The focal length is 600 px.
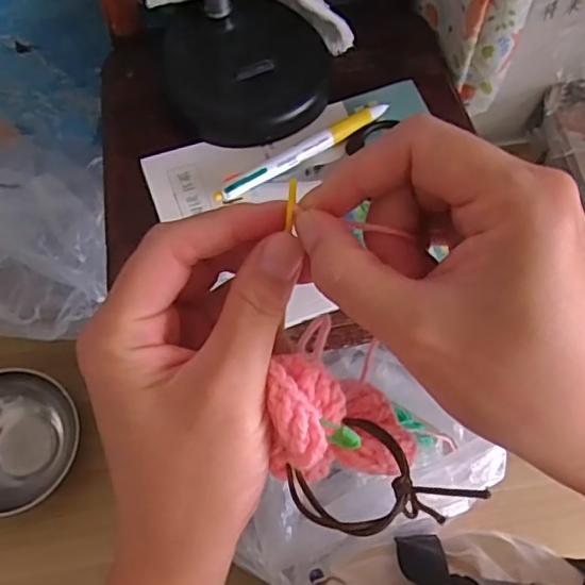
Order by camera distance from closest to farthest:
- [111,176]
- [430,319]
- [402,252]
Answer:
[430,319]
[402,252]
[111,176]

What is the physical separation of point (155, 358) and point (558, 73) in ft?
2.092

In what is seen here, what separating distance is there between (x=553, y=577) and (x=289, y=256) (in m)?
0.306

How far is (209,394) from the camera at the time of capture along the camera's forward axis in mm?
191

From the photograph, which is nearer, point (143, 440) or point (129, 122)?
point (143, 440)

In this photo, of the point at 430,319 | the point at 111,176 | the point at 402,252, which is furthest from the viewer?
the point at 111,176

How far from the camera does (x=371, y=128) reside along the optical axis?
0.434 metres

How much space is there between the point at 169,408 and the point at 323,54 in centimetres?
34.2

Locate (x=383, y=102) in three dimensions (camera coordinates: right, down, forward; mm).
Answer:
(67, -140, 446)

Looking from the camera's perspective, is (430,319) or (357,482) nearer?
(430,319)

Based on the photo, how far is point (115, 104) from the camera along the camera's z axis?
453 mm

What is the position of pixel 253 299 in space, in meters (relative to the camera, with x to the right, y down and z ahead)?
(-0.013, 0.002, 0.203)

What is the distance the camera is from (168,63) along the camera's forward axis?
45.2 cm

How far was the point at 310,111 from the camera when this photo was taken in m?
0.439

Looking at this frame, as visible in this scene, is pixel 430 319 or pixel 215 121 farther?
pixel 215 121

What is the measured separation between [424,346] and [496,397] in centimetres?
2.6

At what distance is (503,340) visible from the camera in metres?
0.177

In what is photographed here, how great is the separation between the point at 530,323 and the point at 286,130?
0.976ft

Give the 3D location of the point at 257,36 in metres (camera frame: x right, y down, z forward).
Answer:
(-0.026, -0.193, 0.454)

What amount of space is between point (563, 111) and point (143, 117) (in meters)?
0.515

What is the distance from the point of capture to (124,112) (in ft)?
1.466

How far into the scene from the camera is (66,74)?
21.94 inches

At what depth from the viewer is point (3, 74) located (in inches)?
21.70
